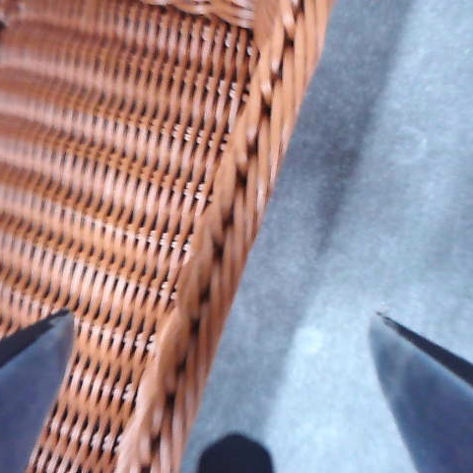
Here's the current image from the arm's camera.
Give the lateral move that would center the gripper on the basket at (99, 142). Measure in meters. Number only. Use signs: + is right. -0.056
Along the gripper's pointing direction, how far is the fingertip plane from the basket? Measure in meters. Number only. 0.077
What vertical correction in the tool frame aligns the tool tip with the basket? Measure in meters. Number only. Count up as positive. +0.040
